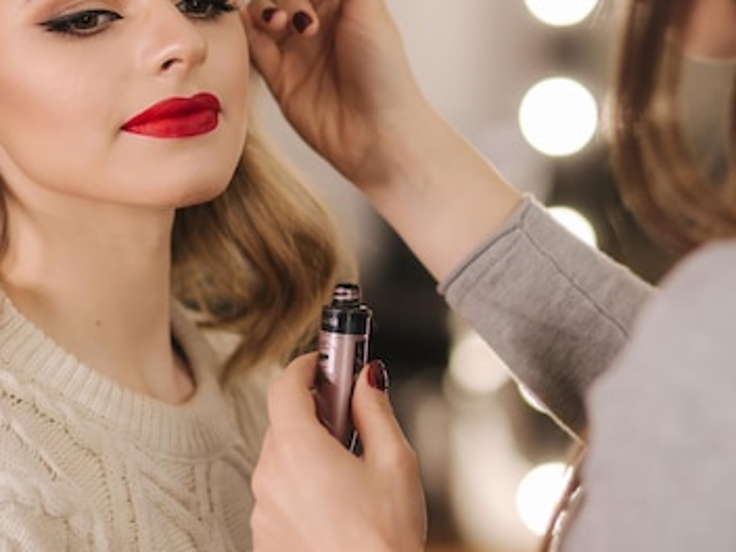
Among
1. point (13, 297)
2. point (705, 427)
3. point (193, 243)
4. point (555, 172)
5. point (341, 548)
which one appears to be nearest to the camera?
point (705, 427)

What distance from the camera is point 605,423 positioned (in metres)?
0.75

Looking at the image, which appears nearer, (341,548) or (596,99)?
(341,548)

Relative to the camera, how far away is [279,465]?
963 mm

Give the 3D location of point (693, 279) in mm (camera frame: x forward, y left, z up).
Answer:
(745, -160, -1)

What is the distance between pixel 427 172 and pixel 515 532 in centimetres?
205

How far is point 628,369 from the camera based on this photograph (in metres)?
0.75

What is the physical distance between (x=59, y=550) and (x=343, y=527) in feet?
0.79

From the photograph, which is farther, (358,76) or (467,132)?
(467,132)

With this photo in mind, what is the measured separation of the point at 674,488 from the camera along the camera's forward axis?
2.38ft

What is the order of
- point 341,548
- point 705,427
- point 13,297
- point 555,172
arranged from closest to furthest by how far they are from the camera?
point 705,427 → point 341,548 → point 13,297 → point 555,172

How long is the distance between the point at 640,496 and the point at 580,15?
247 centimetres

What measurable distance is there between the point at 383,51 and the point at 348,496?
0.46 m

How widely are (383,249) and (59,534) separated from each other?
7.58 ft

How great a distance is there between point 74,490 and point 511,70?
253 centimetres

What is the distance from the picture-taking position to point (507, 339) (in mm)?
1171

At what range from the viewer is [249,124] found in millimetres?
1387

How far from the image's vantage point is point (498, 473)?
3.19 meters

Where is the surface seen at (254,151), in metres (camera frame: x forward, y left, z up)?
(1.42, 0.11, 0.12)

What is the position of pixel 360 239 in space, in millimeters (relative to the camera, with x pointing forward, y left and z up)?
(3331, 16, 81)

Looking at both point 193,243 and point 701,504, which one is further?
point 193,243

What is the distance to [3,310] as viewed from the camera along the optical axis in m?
1.16

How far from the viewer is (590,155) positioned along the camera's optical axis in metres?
3.01
